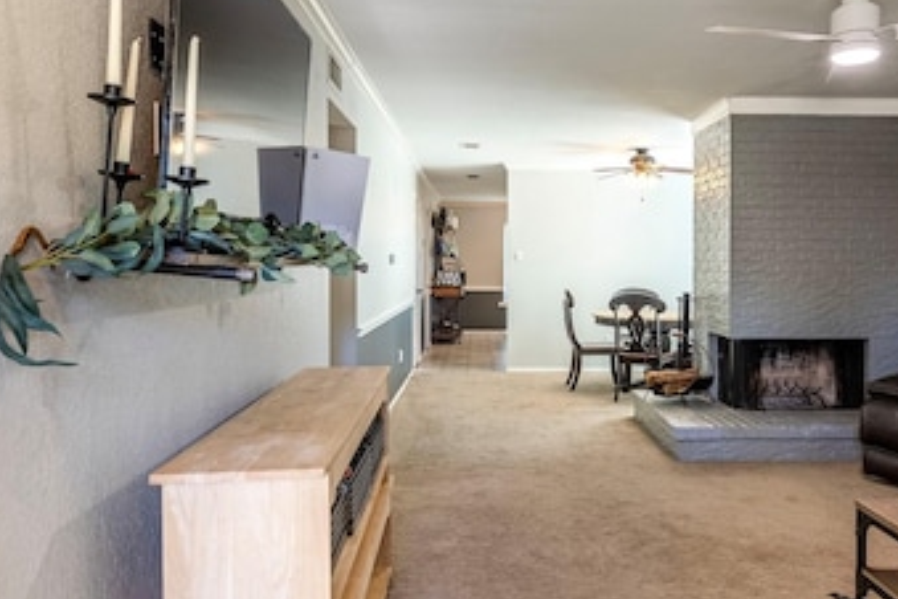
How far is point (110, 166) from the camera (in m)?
1.361
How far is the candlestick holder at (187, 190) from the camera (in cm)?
142.3
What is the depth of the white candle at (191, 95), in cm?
152.3
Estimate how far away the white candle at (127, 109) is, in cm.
146.0
